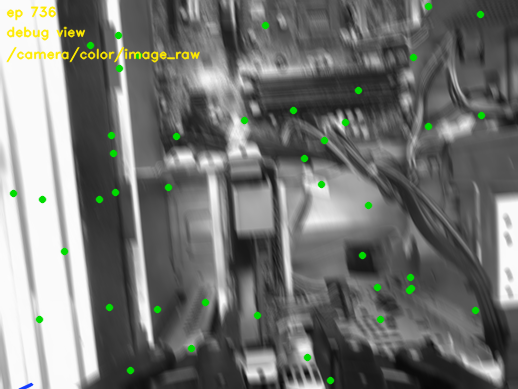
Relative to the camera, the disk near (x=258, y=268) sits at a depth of 18.1 centimetres.
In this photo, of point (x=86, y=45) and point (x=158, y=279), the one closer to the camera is point (x=86, y=45).
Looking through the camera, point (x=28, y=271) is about 33.1 centimetres away.
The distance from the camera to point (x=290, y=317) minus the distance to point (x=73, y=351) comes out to -15.7 centimetres.
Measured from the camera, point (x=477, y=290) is 20.8 centimetres away.
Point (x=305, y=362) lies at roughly 20.8 centimetres from the camera.
